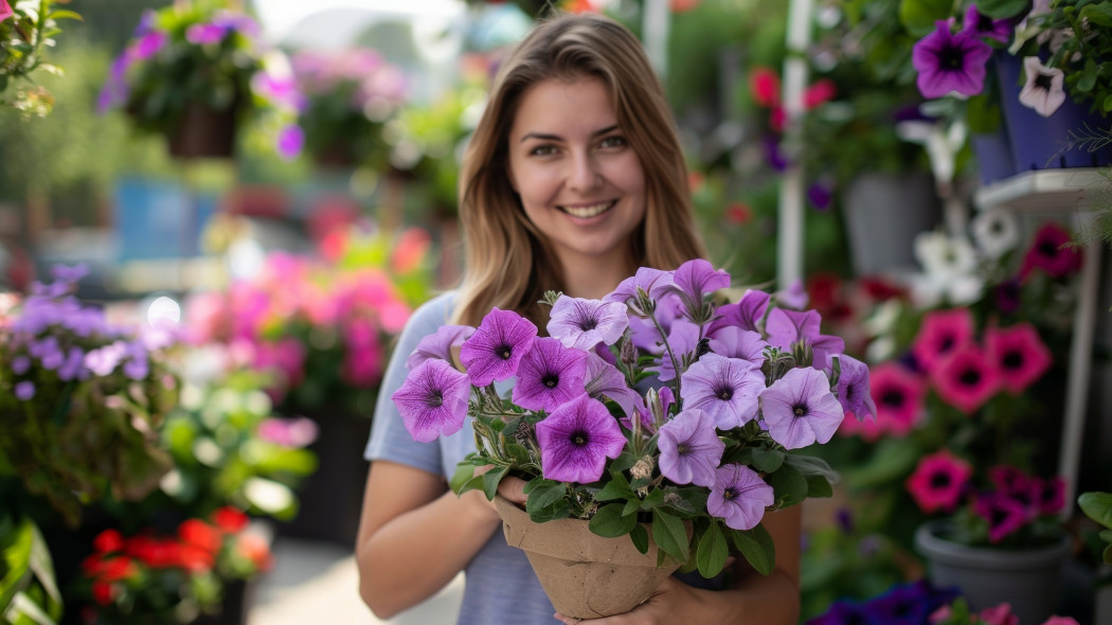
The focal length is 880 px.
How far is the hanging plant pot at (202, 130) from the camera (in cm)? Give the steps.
Edges: (167, 135), (235, 135)
True size ≈ 21.9 cm
Size in the image = 235 - 167 = 68 px
Distance = focal length * true size / size in the image = 880 * 21.9 / 68 = 283.4 cm
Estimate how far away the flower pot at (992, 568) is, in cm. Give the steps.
Edges: (914, 540), (1068, 558)
True size ≈ 28.6 cm
Size in the image = sqrt((1068 - 914)^2 + (558 - 540)^2) = 155 px
Distance = focal length * true size / size in the image = 880 * 28.6 / 155 = 162.4 cm
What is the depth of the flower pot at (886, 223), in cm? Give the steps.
Edges: (884, 172), (884, 274)
True size ≈ 26.8 cm
Size in the image = 274 - 172 = 102 px
Distance = focal length * true size / size in the image = 880 * 26.8 / 102 = 231.2 cm
